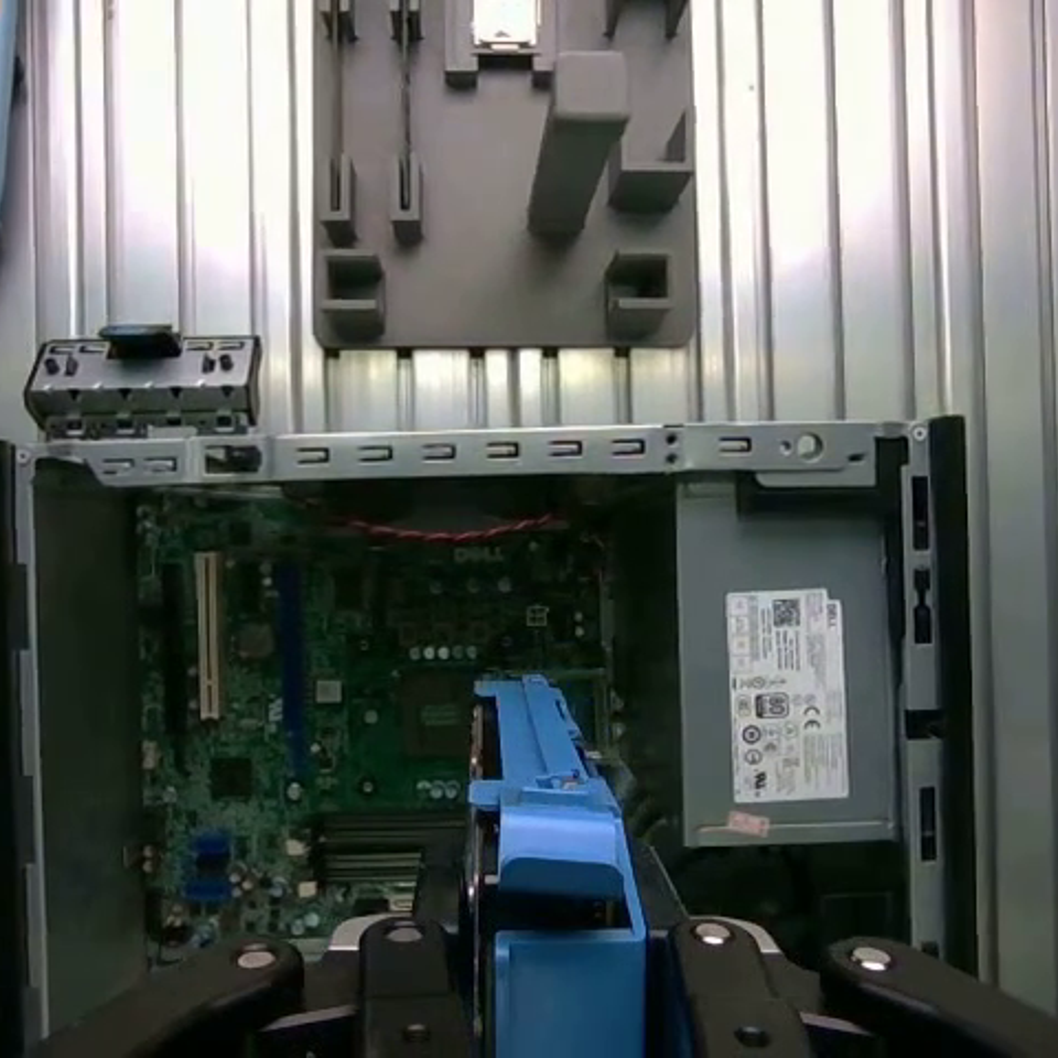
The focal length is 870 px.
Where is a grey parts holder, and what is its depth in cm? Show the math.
Location: (505, 142)
Endpoints: (318, 174), (693, 174)
Apparent size = 693 - 318 = 375 px
Actual size ≈ 19.5 cm
Distance = focal length · actual size / apparent size = 870 · 19.5 / 375 = 45.2 cm
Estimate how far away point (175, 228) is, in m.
0.476
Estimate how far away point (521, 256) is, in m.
0.471
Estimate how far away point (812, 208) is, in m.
0.480
